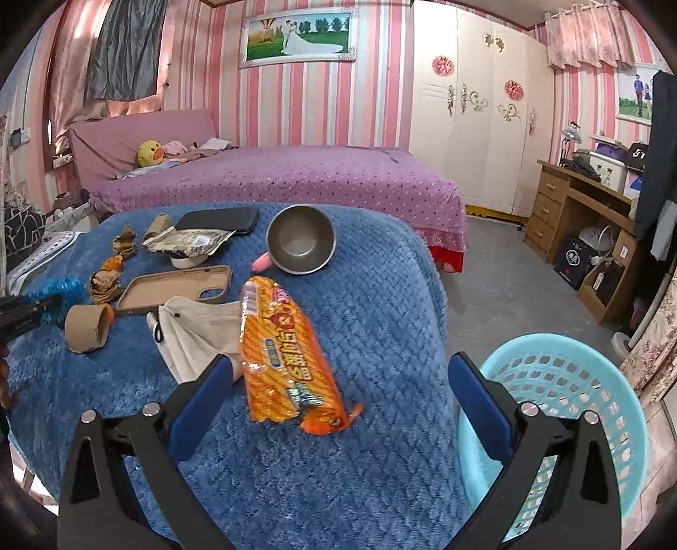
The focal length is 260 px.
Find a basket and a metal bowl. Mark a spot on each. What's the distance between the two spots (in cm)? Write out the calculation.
Basket: at (553, 371), depth ≈ 22.2 cm
Metal bowl: at (301, 235), depth ≈ 33.8 cm
Gap in the image plane ≈ 35.4 cm
Depth gap = 33.8 - 22.2 = 11.6 cm
Total distance = √(gap in the image plane² + depth gap²) = √(35.4² + 11.6²) = 37.3 cm
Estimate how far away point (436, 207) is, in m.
0.962
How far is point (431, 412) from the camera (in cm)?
16.2
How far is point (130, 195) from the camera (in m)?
1.026
